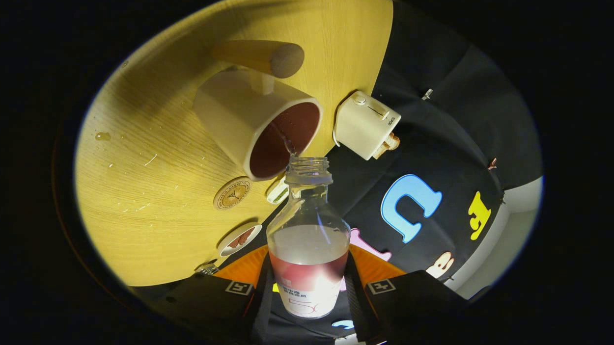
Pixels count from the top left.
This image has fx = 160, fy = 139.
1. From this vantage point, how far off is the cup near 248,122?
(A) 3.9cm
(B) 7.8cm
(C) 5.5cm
(B) 7.8cm
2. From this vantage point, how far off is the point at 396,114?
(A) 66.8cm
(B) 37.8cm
(B) 37.8cm
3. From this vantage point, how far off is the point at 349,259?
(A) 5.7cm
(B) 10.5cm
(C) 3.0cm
(B) 10.5cm
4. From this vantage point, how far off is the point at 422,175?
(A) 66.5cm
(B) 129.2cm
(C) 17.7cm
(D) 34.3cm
(A) 66.5cm
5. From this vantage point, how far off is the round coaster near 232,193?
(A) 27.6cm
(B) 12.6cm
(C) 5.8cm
(A) 27.6cm
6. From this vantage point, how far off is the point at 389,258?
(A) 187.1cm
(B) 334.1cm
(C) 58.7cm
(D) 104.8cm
(C) 58.7cm
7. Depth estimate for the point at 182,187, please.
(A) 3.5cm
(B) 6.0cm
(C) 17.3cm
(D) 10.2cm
(C) 17.3cm
